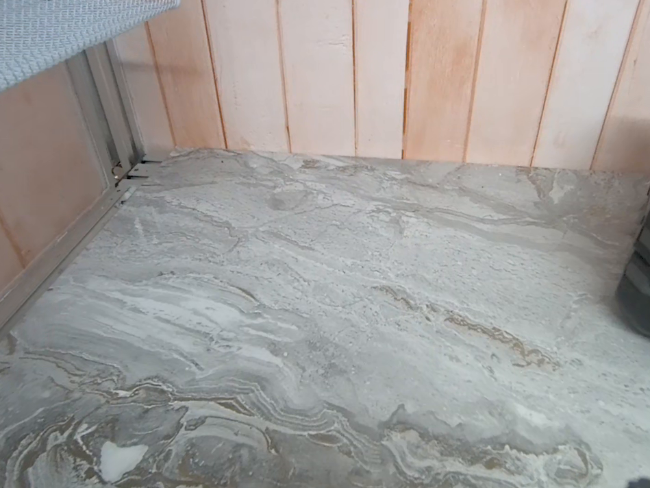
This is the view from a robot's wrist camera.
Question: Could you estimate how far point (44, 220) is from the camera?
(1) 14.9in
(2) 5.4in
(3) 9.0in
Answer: (1) 14.9in

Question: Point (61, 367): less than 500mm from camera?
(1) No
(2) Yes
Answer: (2) Yes

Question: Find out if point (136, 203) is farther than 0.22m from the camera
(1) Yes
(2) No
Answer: (1) Yes

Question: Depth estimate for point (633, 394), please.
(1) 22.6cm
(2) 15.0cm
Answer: (1) 22.6cm

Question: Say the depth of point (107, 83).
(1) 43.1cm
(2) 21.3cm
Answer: (1) 43.1cm

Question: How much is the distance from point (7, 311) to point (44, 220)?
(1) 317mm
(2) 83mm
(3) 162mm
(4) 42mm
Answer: (2) 83mm

